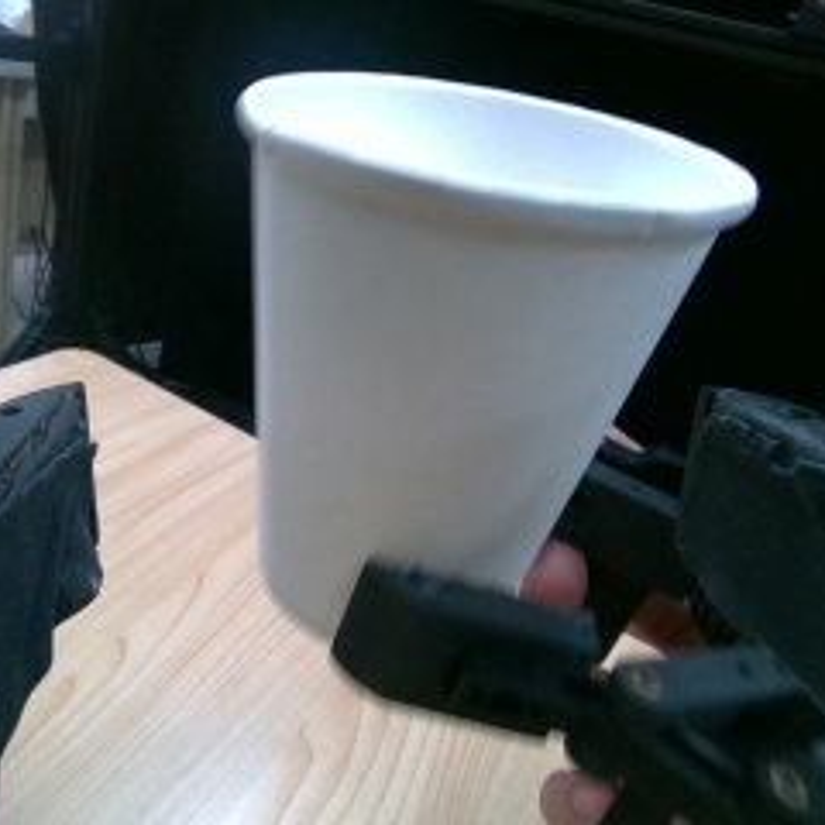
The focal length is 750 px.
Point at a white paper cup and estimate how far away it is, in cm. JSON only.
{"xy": [486, 221], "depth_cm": 9.2}
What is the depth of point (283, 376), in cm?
12.3
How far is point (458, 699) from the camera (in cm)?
12.2
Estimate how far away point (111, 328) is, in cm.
152.0
